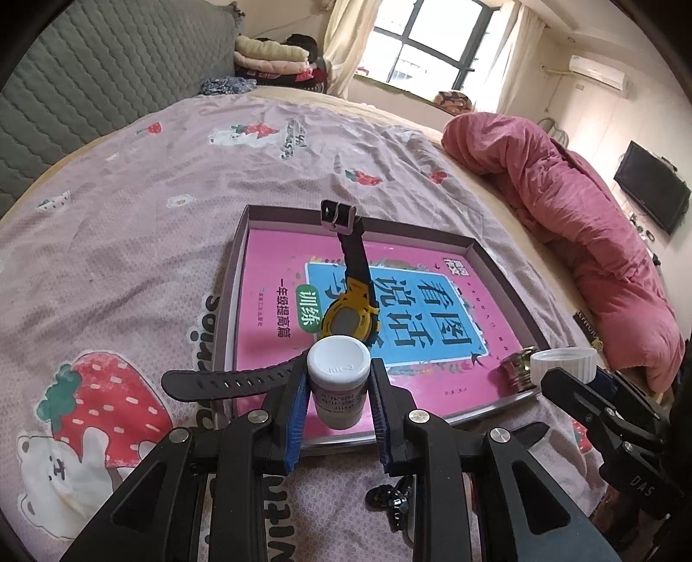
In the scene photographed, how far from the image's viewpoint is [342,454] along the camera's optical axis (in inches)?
5.72

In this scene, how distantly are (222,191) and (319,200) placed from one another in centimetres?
13.2

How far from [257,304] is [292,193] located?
0.664ft

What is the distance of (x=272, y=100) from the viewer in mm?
700

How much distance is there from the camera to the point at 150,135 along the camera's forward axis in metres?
0.362

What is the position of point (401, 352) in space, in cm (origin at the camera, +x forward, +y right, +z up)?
(20.6, 4.7, -4.5)

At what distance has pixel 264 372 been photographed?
0.472ft

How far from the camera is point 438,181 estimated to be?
0.559m

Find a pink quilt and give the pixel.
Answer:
(584, 216)

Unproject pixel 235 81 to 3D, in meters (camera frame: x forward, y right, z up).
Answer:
(0.941, -0.540, 1.092)

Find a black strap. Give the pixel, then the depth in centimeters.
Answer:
(350, 311), 18.3 centimeters

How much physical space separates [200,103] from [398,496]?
91.3cm

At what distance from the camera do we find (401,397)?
0.091m

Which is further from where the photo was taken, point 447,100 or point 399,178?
point 447,100

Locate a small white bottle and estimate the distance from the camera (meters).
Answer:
(338, 380), 0.099 meters

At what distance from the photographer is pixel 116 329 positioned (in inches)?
5.76

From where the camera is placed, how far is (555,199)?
1.694 ft

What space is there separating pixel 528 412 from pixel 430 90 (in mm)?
3777

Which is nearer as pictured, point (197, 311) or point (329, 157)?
point (197, 311)

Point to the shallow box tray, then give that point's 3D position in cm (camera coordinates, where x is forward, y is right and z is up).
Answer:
(234, 276), at (19.6, -8.4, 1.6)

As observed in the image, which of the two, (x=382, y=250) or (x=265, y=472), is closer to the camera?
(x=265, y=472)
